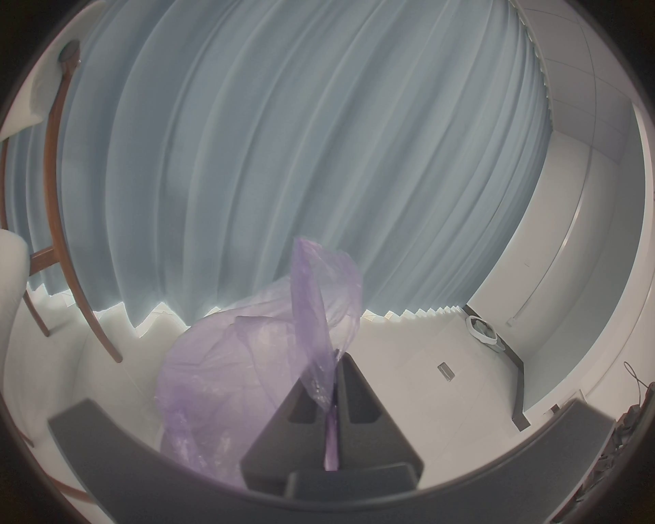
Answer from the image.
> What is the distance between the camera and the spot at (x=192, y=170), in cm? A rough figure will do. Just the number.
29
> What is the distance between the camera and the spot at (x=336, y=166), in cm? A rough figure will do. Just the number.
45
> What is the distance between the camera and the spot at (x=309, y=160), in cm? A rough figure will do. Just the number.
44
